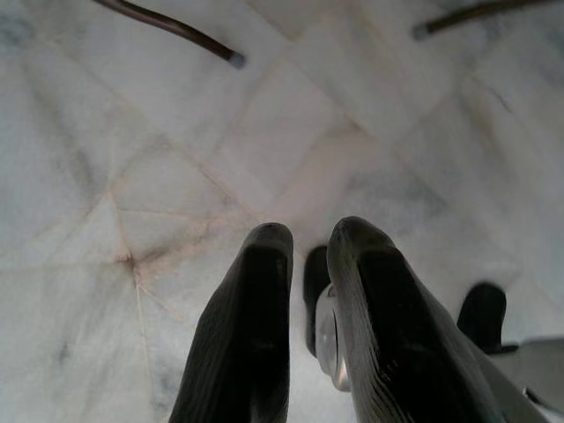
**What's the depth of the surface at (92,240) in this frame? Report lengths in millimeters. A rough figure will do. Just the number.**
682

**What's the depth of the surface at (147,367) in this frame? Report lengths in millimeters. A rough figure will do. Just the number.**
669

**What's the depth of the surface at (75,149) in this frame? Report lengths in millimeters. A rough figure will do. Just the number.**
693

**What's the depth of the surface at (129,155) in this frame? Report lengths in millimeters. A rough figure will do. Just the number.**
686

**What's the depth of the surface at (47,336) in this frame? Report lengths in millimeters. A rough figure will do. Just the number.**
677

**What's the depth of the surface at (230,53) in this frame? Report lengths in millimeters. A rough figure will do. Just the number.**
645

